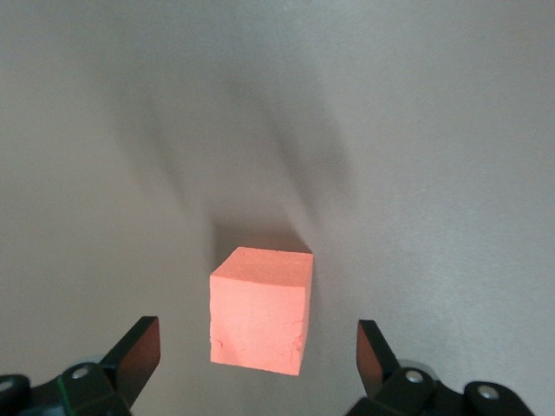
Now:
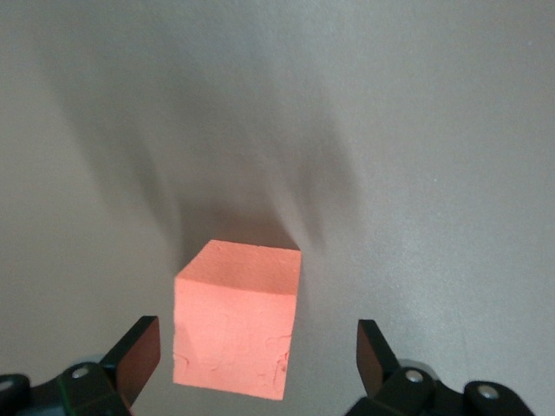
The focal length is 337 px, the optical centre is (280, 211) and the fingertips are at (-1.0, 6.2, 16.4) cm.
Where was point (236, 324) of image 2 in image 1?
[258, 312]
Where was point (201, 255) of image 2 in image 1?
[230, 258]
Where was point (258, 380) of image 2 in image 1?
[278, 358]
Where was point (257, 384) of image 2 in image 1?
[278, 362]
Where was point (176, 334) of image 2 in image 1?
[212, 322]
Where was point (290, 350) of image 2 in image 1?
[306, 336]
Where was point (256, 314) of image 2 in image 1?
[274, 303]
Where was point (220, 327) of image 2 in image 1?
[246, 314]
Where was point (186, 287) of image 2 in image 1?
[218, 283]
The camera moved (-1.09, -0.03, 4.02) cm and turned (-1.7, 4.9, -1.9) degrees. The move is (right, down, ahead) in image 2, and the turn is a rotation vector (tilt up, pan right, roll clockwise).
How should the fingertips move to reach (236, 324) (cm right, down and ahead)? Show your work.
Match in image 1: (258, 312)
Lens distortion: small
Without the rotation = (258, 312) rotated by (1.7, -4.9, 1.9) degrees = (226, 301)
Parallax in y = 301 - 324 = -23 px
Pixels from centre = 301 - 211 = 90 px
Depth = (focal length * move down - pixels from centre * move ahead) / parallax = (337 * (-0.03) - 90 * 4.02) / (-23) = (-10.11 - 361.8) / (-23) = -371.91 / (-23) = 16.2 cm
Right of the camera = (x - centre x) * depth / focal length = (236 - 280) * 16.2 / 337 = -2.1 cm
Down from the camera = (y - centre y) * depth / focal length = (324 - 211) * 16.2 / 337 = 5.4 cm
Offset = (right, down, depth) - fingertips = (-2.1, 5.4, 16.2) - (-1.0, 6.2, 16.4) = (-1.1, -0.8, -0.2) cm
Between the fingers? yes
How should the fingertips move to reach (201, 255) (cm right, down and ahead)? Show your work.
Match in image 1: (230, 258)
Lens distortion: small
Without the rotation = (230, 258) rotated by (1.7, -4.9, 1.9) degrees = (199, 246)
Parallax in y = 246 - 255 = -9 px, too small to triangulate
Depth ≈ 19.0 cm
Right of the camera = (x - centre x) * depth / focal length = (201 - 280) * 19.0 / 337 = -4.5 cm
Down from the camera = (y - centre y) * depth / focal length = (255 - 211) * 19.0 / 337 = 2.5 cm
Offset = (right, down, depth) - fingertips = (-4.5, 2.5, 19.0) - (-1.0, 6.2, 16.4) = (-3.5, -3.7, 2.6) cm
Between the fingers? no
